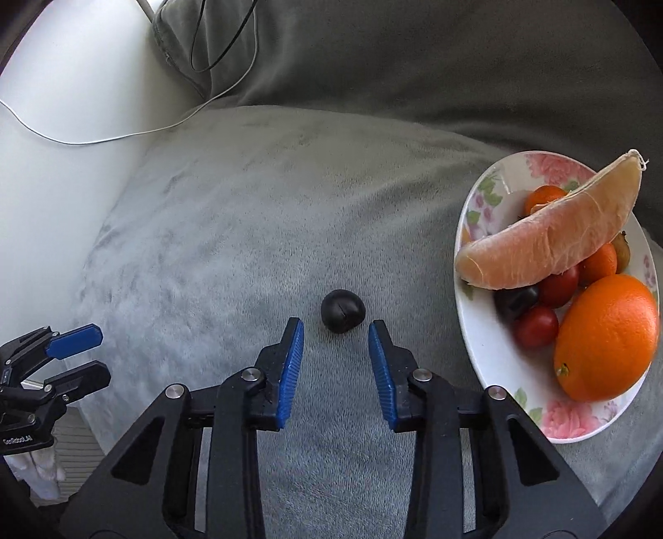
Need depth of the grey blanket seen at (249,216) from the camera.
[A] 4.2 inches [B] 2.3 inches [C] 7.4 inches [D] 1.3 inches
C
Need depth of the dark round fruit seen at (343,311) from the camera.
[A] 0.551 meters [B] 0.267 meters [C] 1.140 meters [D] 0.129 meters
D
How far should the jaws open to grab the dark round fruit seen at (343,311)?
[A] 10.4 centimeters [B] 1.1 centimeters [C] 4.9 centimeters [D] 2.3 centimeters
D
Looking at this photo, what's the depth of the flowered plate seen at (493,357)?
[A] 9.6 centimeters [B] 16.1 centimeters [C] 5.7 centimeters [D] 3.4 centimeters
A
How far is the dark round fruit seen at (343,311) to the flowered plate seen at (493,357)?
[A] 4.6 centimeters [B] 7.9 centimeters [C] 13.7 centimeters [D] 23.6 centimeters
B
